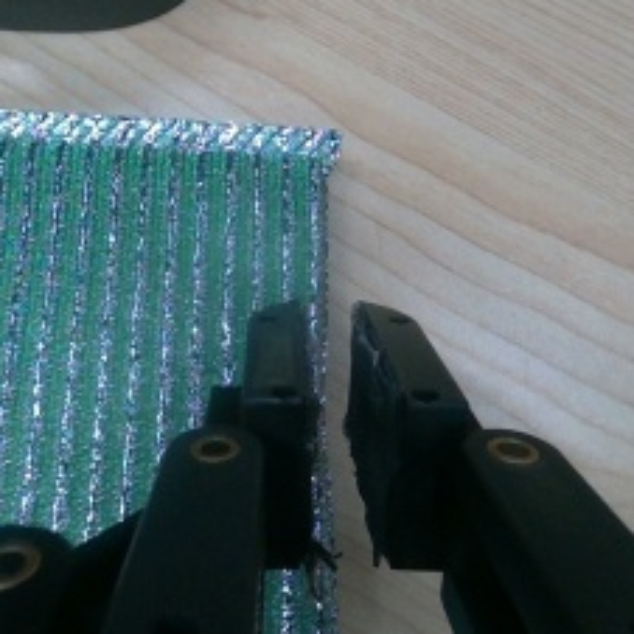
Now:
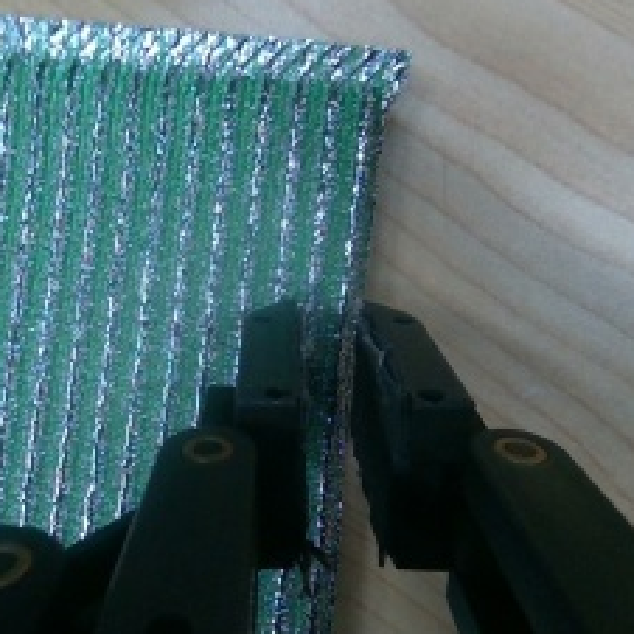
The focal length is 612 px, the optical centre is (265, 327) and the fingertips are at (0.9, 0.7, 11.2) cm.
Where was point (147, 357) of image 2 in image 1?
[139, 388]
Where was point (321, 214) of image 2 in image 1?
[286, 253]
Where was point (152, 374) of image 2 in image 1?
[146, 403]
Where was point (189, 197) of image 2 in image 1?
[170, 246]
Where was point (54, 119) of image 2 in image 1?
[45, 187]
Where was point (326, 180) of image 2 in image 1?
[288, 227]
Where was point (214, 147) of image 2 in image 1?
[190, 204]
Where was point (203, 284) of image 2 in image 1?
[188, 318]
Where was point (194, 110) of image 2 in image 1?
[171, 177]
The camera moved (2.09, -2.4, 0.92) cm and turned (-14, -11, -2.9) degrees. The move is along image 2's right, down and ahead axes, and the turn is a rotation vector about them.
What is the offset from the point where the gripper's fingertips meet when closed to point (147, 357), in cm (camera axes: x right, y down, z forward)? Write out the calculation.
In image 1: (139, 388)
Lens distortion: small
Corrected for the turn = (139, 388) rotated by (14, 11, 2.9) degrees = (259, 234)
Disparity in y = 234 - 357 = -123 px
Pixels from centre = 234 - 327 = -93 px
Depth = (focal length * move down - pixels from centre * move ahead) / disparity = (612 * (-2.4) - (-93) * 0.92) / (-123) = (-1468.8 - (-85.56)) / (-123) = -1383.24 / (-123) = 11.2 cm
Right of the camera = (x - centre x) * depth / focal length = (147 - 265) * 11.2 / 612 = -2.2 cm
Down from the camera = (y - centre y) * depth / focal length = (357 - 327) * 11.2 / 612 = 0.5 cm
From the fingertips = (right, down, depth) - fingertips = (-2.2, 0.5, 11.2) - (0.9, 0.7, 11.2) = (-3.1, -0.2, 0.0) cm
Between the fingers? maybe
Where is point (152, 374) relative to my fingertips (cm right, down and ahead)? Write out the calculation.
In image 1: (146, 403)
Lens distortion: small
Corrected for the turn = (146, 403) rotated by (14, 11, 2.9) degrees = (266, 249)
Disparity in y = 249 - 374 = -125 px
Pixels from centre = 249 - 327 = -78 px
Depth = (focal length * move down - pixels from centre * move ahead) / disparity = (612 * (-2.4) - (-78) * 0.92) / (-125) = (-1468.8 - (-71.76)) / (-125) = -1397.04 / (-125) = 11.2 cm
Right of the camera = (x - centre x) * depth / focal length = (152 - 265) * 11.2 / 612 = -2.1 cm
Down from the camera = (y - centre y) * depth / focal length = (374 - 327) * 11.2 / 612 = 0.9 cm
From the fingertips = (right, down, depth) - fingertips = (-2.1, 0.9, 11.2) - (0.9, 0.7, 11.2) = (-3.0, 0.2, 0.0) cm
Between the fingers? maybe
